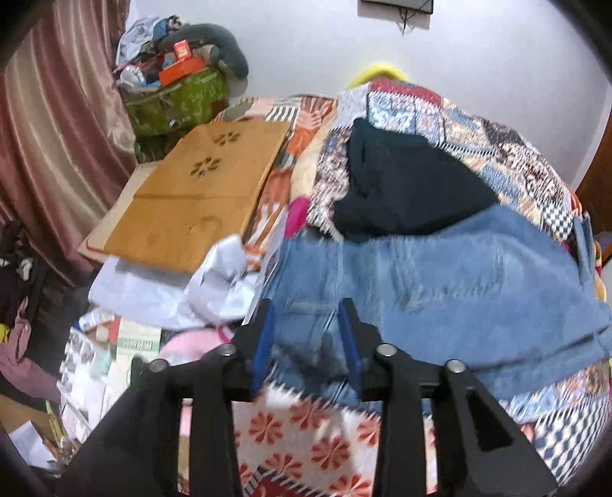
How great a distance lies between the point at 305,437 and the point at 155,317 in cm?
36.2

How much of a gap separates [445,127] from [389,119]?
0.525 ft

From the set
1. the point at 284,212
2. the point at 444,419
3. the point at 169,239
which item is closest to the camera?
the point at 444,419

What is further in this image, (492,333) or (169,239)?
(169,239)

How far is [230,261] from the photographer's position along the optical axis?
34.5 cm

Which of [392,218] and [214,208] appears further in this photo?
[214,208]

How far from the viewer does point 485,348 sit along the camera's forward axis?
0.155m

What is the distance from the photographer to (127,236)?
388 millimetres

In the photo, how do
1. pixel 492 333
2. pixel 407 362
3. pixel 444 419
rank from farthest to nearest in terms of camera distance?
pixel 492 333 > pixel 407 362 > pixel 444 419

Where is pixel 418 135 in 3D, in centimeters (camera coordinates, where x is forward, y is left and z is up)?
(48.2, -27.1, 27.1)

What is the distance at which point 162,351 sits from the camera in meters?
0.330

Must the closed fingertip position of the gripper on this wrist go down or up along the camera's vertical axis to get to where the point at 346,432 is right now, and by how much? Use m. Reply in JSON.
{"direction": "down", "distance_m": 0.146}

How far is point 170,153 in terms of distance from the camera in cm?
55.7

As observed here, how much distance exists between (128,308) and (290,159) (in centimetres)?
59.0

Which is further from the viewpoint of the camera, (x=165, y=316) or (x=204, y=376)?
(x=165, y=316)

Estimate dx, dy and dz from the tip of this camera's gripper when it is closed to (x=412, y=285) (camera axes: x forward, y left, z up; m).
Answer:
(0.076, -0.100, -0.002)

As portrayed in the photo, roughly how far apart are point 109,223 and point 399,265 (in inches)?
36.31

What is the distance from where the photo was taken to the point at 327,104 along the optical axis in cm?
76.4

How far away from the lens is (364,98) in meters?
0.569

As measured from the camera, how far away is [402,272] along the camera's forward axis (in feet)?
0.731

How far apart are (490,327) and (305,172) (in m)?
0.381

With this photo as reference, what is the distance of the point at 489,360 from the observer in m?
0.145

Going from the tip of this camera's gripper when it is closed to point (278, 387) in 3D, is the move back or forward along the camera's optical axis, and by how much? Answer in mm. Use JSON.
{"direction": "forward", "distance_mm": 84}

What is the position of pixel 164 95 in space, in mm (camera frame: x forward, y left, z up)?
(909, 780, 829)

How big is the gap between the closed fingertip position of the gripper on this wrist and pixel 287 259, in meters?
0.140

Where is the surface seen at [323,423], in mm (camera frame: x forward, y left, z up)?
(186, -16, -176)

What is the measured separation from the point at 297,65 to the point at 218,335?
1.488 m
